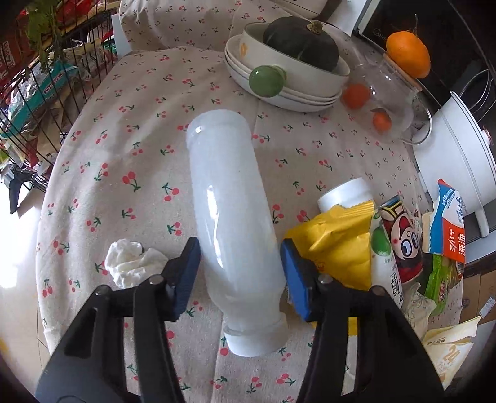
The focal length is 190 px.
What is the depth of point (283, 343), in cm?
8.4
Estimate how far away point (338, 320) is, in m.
0.050
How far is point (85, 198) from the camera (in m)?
0.119
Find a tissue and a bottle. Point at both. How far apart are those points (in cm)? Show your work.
Tissue: pixel (131, 263), depth ≈ 9.3 cm
Bottle: pixel (232, 217), depth ≈ 10.3 cm
Gap in the image plane ≈ 6.5 cm
Depth gap = 10.3 - 9.3 = 1.0 cm
Total distance = sqrt(gap in the image plane^2 + depth gap^2) = sqrt(6.5^2 + 1.0^2) = 6.6 cm
